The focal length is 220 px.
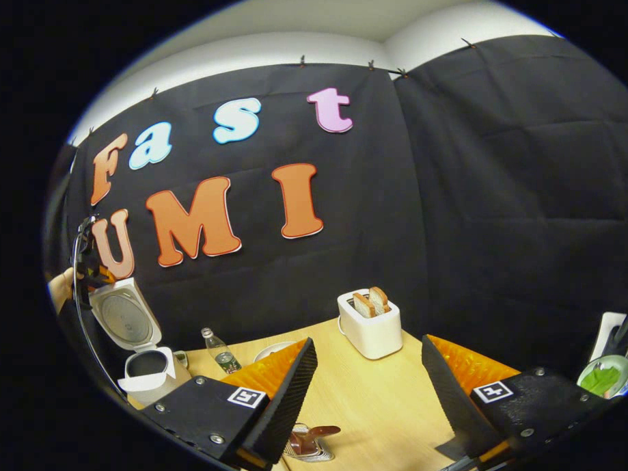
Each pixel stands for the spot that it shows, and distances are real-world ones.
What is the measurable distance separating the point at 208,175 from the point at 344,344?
31.22 inches

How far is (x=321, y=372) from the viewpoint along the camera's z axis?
48.2 cm

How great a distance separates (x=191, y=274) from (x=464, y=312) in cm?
110.6

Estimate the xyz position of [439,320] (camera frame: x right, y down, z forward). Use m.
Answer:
(0.571, 0.462, 0.828)

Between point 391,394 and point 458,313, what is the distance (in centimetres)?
60.4

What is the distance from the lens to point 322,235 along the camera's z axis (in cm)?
83.0

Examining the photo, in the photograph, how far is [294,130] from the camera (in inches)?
30.22

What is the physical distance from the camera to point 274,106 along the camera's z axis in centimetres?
73.7

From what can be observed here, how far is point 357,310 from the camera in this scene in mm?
519

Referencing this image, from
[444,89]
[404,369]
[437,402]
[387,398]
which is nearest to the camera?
[437,402]

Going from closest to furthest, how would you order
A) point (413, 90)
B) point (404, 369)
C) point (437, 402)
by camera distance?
point (437, 402) → point (404, 369) → point (413, 90)

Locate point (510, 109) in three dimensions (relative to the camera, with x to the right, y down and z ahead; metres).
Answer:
(0.612, -0.516, 0.380)

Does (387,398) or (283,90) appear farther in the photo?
(283,90)

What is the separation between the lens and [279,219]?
0.789 meters

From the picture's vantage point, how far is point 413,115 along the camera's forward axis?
81.1cm

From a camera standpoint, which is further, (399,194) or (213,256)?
(399,194)

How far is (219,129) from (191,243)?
0.490 m

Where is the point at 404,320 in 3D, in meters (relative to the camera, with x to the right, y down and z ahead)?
(0.433, 0.482, 0.940)

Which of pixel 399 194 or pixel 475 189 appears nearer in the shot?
pixel 475 189

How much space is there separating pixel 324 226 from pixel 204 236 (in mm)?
458

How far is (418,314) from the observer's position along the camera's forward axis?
95.5cm

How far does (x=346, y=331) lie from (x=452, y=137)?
888 mm

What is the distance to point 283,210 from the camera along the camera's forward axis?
79.0 centimetres
